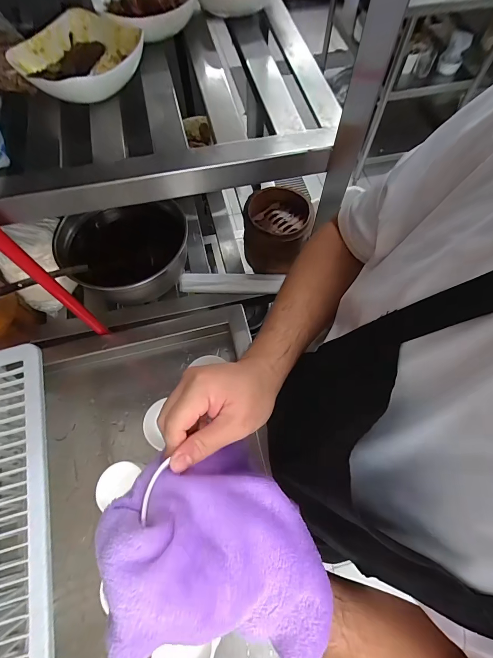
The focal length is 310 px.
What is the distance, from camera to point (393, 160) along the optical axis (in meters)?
1.961

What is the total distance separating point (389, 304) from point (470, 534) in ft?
0.498

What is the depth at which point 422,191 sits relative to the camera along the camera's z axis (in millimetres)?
240

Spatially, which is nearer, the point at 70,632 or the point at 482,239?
the point at 482,239

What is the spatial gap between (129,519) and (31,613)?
0.322 metres

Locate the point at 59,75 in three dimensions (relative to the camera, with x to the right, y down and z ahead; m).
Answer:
(-0.220, -0.295, 0.388)

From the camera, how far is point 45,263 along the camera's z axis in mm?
620

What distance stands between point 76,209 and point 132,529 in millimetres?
373

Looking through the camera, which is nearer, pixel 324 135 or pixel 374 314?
pixel 374 314

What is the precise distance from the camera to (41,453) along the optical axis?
45.6 cm

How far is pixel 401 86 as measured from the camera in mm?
1595

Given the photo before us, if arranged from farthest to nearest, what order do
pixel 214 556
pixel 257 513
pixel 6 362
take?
pixel 6 362, pixel 257 513, pixel 214 556

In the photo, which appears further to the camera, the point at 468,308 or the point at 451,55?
the point at 451,55

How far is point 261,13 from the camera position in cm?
56.9

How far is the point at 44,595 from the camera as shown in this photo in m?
0.375

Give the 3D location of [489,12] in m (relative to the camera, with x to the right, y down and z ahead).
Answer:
(1.095, -1.413, 1.471)

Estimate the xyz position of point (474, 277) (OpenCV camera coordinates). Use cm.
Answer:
(13.7, -3.0, 18.7)

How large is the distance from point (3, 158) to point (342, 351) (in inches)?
18.40

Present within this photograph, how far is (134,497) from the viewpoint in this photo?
24.2 centimetres

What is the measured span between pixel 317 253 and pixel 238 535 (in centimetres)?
29.3

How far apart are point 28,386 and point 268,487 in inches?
17.11

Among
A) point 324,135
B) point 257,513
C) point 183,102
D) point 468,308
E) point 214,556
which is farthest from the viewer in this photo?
point 183,102

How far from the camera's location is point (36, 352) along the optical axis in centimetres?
51.4
